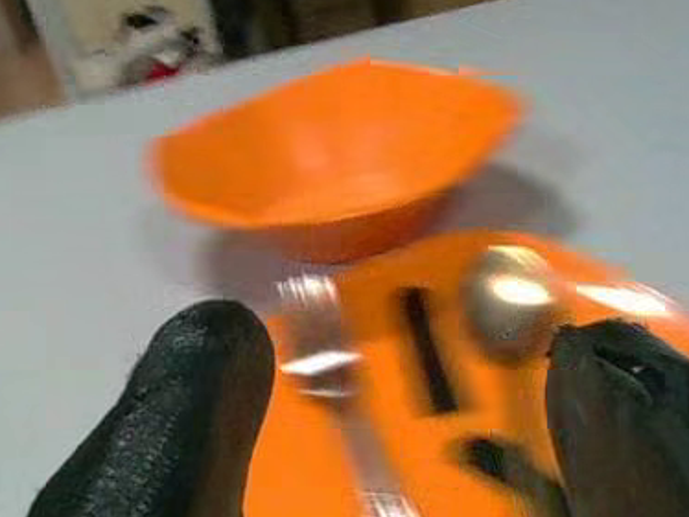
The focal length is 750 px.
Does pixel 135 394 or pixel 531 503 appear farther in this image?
pixel 531 503

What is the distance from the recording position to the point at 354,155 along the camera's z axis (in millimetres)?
462

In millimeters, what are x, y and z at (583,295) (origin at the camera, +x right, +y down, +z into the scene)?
(96, 15, 303)

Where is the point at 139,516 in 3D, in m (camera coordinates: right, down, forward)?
(-0.017, 0.021, 0.060)

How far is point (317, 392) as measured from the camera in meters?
0.305

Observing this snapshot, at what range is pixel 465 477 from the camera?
266mm

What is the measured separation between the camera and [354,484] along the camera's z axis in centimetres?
27.0

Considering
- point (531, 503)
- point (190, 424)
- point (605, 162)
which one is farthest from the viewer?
point (605, 162)

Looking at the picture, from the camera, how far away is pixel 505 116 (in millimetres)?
395

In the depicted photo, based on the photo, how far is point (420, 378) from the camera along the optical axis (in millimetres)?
304

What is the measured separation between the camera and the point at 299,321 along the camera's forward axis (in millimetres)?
339

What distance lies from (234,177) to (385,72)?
0.367ft

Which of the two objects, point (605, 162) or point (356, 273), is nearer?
point (356, 273)

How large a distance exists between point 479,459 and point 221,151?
249mm

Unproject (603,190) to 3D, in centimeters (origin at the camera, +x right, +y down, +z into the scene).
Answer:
(14.6, -3.8, 42.3)

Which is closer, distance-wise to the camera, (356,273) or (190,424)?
(190,424)

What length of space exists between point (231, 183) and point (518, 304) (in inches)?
7.90

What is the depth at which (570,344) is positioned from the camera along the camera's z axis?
9.5cm

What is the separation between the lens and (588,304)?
300 mm

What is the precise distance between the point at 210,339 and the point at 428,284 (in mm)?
254

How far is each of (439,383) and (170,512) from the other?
9.69 inches

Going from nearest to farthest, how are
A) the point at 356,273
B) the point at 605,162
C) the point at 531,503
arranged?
the point at 531,503 → the point at 356,273 → the point at 605,162

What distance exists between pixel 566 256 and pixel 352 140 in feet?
0.625
